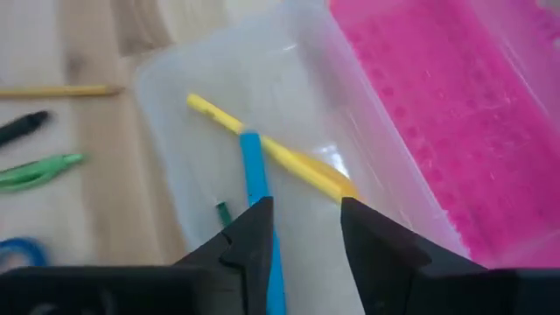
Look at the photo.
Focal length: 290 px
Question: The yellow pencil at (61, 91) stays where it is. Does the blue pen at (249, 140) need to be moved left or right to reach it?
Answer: left

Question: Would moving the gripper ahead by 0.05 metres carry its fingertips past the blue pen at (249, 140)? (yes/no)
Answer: no

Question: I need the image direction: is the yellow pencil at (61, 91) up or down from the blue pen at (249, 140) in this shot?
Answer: up

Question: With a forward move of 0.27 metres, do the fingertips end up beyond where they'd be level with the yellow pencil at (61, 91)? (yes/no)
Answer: yes

